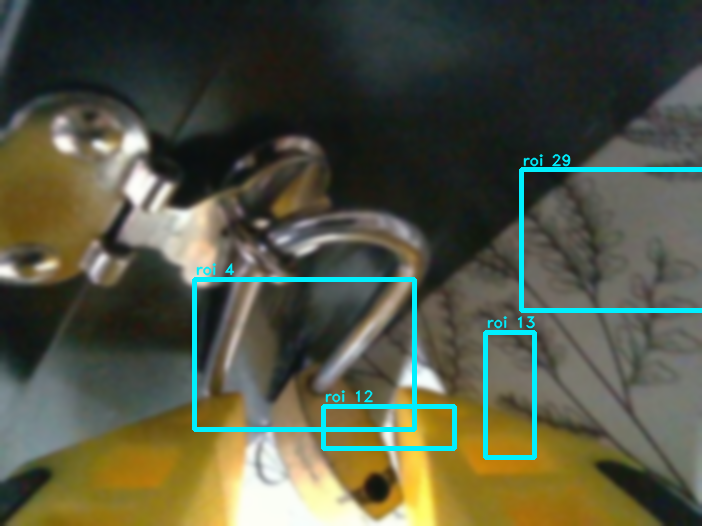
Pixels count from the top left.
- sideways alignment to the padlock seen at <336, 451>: right by 0.003 meters
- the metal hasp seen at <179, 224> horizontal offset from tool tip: left by 0.017 meters
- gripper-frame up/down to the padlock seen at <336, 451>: down by 0.010 meters
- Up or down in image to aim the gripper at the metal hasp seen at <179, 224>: up
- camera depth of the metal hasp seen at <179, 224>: 0.059 meters
